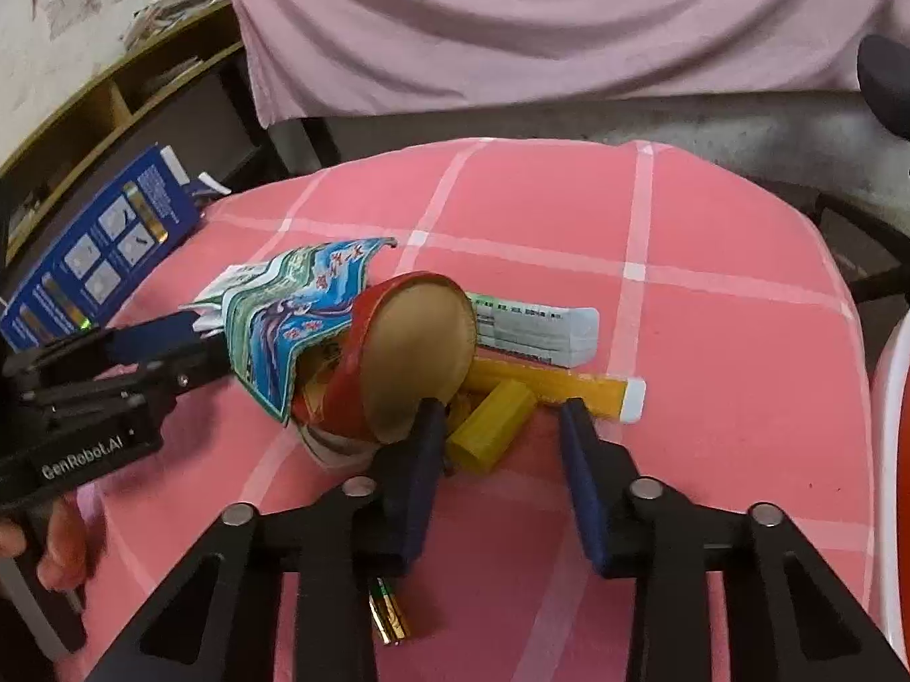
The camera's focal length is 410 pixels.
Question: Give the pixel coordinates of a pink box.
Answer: not in the image

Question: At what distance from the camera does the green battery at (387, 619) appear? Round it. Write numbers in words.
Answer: eight centimetres

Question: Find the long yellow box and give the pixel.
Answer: (567, 388)

